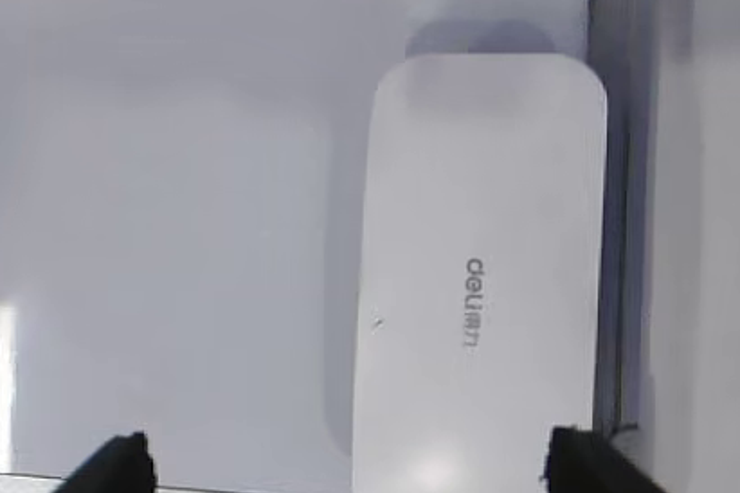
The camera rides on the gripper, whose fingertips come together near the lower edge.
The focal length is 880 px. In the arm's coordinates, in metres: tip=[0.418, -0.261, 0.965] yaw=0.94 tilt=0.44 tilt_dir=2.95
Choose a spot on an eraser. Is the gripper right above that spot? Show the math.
Eraser: at (479, 308)
Where the gripper would land: (420, 385)
Offset right in the picture ≈ 0.015 m
Offset up in the picture ≈ 0.020 m
Picture right, in the arm's axes = (cos(yaw), sin(yaw)) = (cos(0.94), sin(0.94)) = (0.590, 0.808)
Picture up, in the arm's axes = (-sin(yaw), cos(yaw)) = (-0.808, 0.590)
Move = offset right · picture right + offset up · picture up = 0.015 · (0.590, 0.808) + 0.020 · (-0.808, 0.590) = (-0.007, 0.024) m
Goal = tip + move = (0.418, -0.261) + (-0.007, 0.024) = (0.411, -0.237) m
Distance to move = √((-0.007)² + 0.024²) = 0.025 m
Lined up (within 0.02 m)? 0.025 ≥ 0.02, so no
